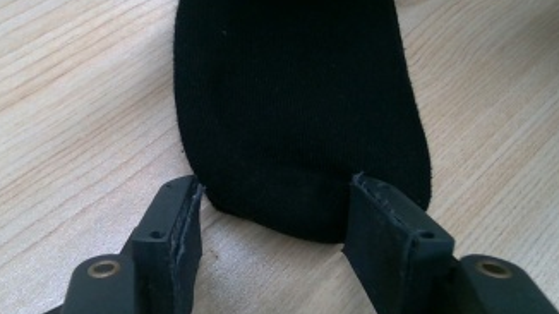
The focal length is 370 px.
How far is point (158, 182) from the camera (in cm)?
12.0
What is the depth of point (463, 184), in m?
0.12
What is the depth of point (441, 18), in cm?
15.3
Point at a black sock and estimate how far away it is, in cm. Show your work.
Pixel: (299, 115)
Edge pixels: (177, 109), (415, 109)
Span in the image = 415 - 177 = 238 px
True span ≈ 7.5 cm
Depth = focal length · true span / span in the image = 370 · 7.5 / 238 = 11.7 cm
